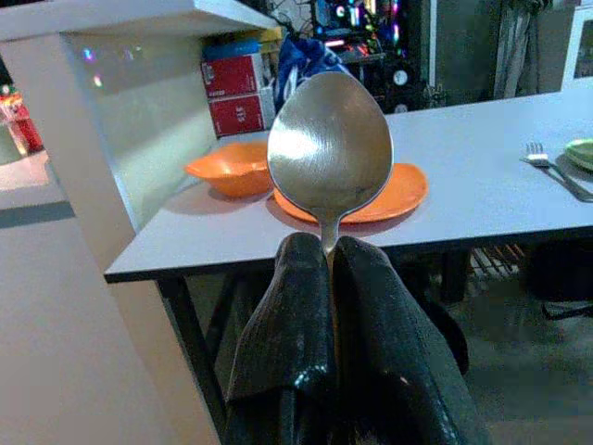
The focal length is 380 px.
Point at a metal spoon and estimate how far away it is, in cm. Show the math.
Position in the image: (329, 152)
Edge pixels: (280, 193), (381, 111)
Size in the image = √((381 - 280)² + (193 - 111)²) = 130 px
Actual size ≈ 4.4 cm
Depth = focal length · actual size / size in the image = 380 · 4.4 / 130 = 12.9 cm
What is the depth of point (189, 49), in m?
0.958
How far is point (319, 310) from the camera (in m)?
0.066
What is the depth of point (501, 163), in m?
0.581
